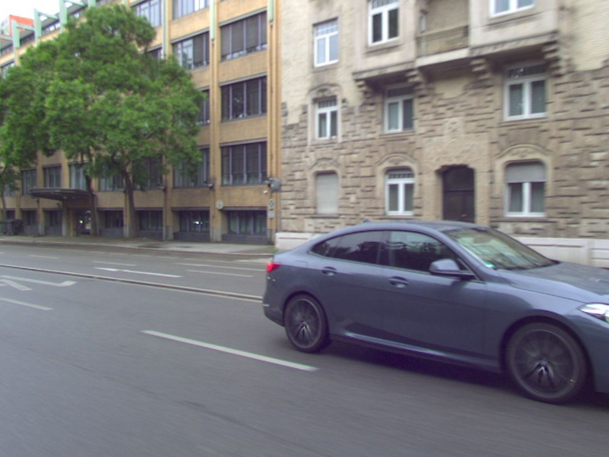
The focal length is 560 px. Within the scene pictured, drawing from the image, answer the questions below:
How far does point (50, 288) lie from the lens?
42.8 ft

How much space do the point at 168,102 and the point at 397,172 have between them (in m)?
17.6

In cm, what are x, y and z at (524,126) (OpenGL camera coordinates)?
(755, 339, -1889)

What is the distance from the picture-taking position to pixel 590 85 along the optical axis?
685 inches

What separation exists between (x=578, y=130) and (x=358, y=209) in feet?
31.0

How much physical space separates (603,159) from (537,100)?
327 centimetres

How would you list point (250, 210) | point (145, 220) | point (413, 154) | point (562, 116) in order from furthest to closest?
point (145, 220) → point (250, 210) → point (413, 154) → point (562, 116)

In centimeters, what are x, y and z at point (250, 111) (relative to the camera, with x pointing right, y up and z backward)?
(-349, 747, -3721)

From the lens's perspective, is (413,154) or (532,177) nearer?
(532,177)

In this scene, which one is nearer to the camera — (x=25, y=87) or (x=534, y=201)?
(x=534, y=201)

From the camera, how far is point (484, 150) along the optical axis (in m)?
19.9

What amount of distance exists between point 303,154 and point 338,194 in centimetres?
286

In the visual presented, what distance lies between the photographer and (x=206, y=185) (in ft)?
126

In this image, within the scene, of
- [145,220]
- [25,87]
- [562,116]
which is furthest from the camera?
[145,220]

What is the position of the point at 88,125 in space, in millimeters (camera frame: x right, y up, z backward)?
(-11705, 5450, -31183)

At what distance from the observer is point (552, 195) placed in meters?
18.3

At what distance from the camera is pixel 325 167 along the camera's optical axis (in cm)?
2538

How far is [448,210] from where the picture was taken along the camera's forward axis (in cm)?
2186

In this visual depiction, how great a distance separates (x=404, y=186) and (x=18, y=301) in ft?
50.8

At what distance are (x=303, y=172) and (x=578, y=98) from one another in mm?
12521

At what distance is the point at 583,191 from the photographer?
1762 cm

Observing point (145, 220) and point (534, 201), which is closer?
point (534, 201)

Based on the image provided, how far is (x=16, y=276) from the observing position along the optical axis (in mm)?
16149
